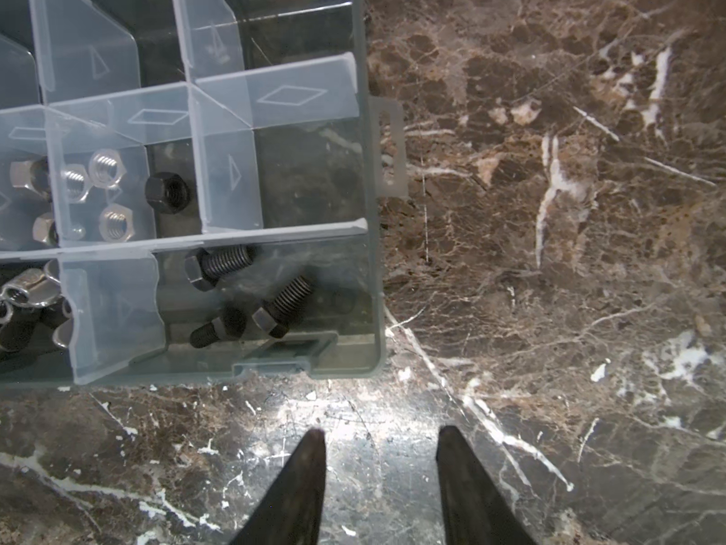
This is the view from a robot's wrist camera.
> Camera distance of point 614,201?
~0.165 metres
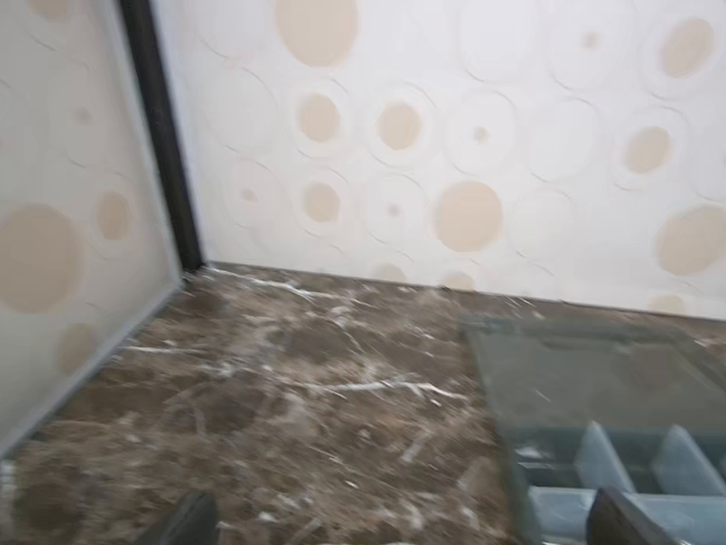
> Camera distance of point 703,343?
~0.496 metres
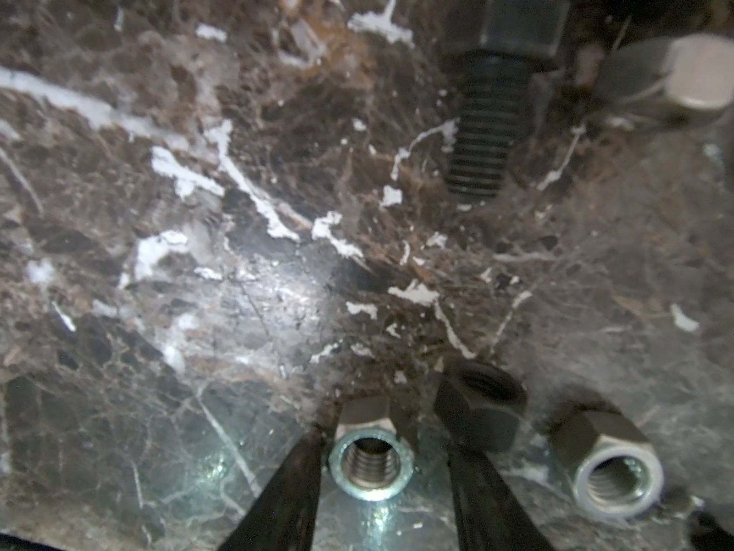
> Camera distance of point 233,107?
~0.079 metres
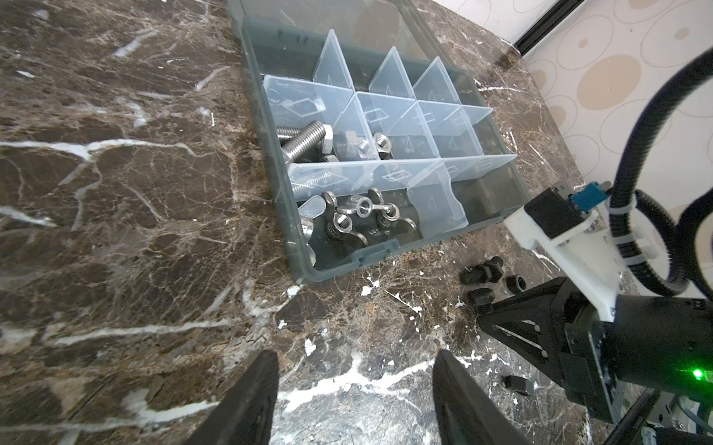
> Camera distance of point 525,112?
~0.531 metres
